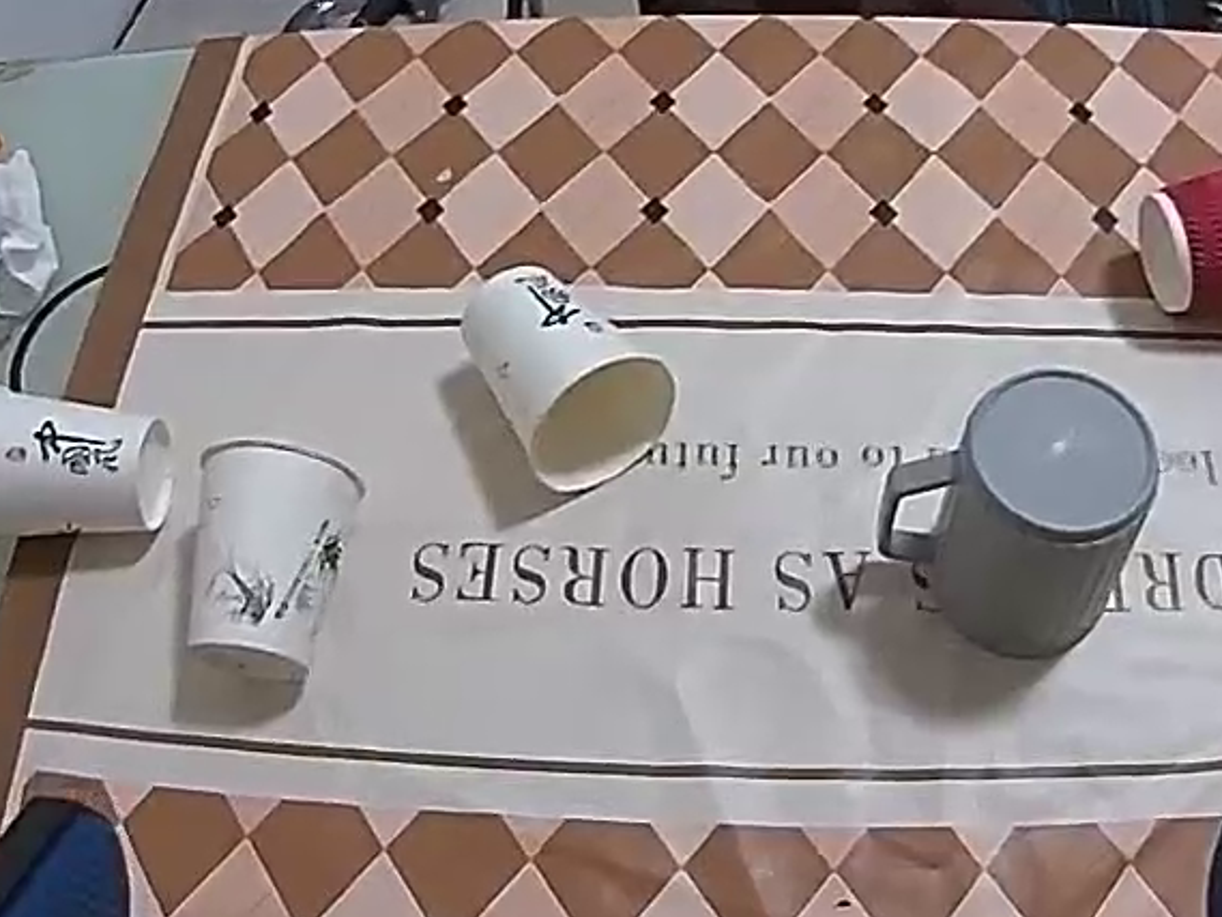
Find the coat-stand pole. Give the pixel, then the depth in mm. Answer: I can't tell, because I don't see any coat-stand pole.
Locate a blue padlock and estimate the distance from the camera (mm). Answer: I don't see any blue padlock in this image.
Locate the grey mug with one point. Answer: (1031, 505)
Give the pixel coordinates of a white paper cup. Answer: (565, 379)
